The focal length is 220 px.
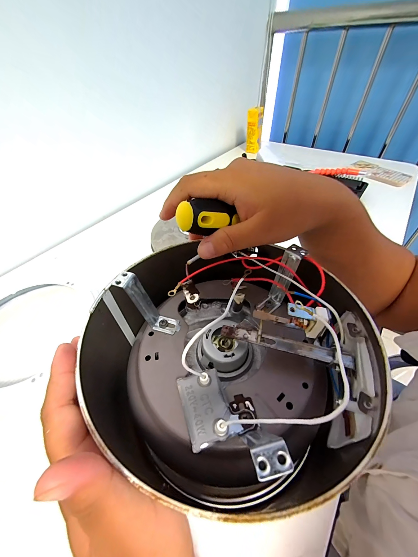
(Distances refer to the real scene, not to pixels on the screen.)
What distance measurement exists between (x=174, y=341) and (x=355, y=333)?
0.480 feet

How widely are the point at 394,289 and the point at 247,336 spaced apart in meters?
0.20

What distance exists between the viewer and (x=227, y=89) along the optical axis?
0.91m

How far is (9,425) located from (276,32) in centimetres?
132.0

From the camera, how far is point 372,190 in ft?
2.05

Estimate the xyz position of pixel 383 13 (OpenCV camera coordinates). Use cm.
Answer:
(52.6, -80.2, 67.2)

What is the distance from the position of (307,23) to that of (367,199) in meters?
0.66

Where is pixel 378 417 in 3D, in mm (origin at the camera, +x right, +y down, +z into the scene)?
(100, 82, 131)

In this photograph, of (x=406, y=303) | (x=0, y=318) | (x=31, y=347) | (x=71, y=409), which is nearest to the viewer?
(x=71, y=409)

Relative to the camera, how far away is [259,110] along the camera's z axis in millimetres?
761

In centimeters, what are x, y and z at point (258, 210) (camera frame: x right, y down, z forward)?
(3.6, -5.0, 16.3)

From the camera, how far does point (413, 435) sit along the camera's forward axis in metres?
0.20

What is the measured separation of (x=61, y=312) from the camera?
34.2 cm

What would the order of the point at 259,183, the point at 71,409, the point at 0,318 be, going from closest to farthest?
the point at 71,409, the point at 259,183, the point at 0,318

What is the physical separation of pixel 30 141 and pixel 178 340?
3.802ft

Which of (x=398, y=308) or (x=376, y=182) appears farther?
(x=376, y=182)

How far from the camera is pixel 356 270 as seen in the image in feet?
0.76

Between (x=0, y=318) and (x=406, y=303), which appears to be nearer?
(x=406, y=303)

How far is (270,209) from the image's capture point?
16.0cm

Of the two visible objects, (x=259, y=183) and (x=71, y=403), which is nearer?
(x=71, y=403)

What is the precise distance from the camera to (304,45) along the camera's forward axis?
832 mm

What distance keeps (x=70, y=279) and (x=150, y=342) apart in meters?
0.26

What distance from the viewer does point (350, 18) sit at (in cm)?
70.1
